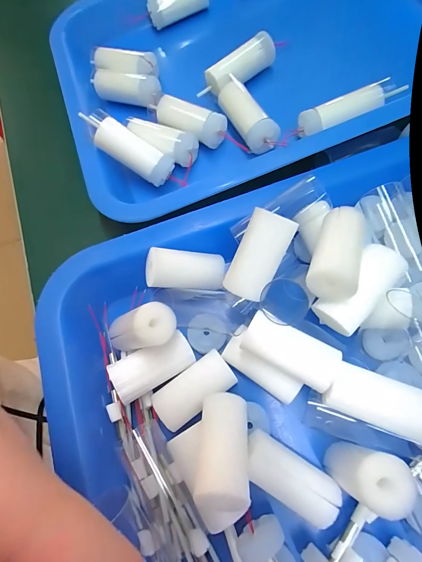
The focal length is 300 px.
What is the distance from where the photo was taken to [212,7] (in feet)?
0.840

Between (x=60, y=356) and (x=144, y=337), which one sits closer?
(x=144, y=337)

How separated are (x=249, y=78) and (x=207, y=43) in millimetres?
97

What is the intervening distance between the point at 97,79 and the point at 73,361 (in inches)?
8.41

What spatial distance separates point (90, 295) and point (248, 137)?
13.7 centimetres

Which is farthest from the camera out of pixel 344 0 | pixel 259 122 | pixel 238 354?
pixel 344 0

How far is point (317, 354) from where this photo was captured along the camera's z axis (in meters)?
0.129

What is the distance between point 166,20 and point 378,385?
31.1cm

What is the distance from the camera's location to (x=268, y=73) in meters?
0.220

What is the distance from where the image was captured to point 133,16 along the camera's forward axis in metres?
0.252

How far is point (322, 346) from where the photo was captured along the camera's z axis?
0.426 ft

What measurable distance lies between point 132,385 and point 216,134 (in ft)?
0.535

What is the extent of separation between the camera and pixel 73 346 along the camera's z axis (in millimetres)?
159

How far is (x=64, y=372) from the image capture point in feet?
0.507

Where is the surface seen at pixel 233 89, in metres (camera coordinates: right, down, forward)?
(0.015, -0.129, 0.201)

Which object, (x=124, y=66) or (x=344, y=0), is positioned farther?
(x=344, y=0)

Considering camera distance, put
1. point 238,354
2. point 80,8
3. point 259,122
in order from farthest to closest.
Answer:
point 80,8
point 259,122
point 238,354

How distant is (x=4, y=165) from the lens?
1091 mm

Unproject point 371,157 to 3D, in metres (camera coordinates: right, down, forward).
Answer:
(0.090, -0.069, 0.167)

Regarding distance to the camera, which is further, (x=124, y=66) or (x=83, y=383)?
(x=124, y=66)

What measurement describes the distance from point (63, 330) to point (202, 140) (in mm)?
149

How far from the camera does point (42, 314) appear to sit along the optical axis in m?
0.152

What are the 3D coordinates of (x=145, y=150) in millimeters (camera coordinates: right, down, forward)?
(-41, -83, 189)
